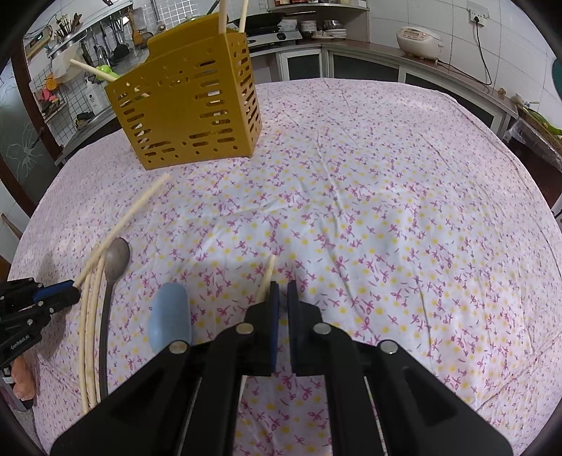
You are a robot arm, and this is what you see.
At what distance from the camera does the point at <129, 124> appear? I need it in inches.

7.1 inches

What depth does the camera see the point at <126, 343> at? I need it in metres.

0.113 metres

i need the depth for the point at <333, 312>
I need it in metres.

0.119 metres

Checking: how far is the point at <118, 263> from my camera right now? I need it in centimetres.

14.8 centimetres

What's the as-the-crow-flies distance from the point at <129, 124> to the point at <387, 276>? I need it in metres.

0.293 metres

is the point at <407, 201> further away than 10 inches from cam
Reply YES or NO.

NO

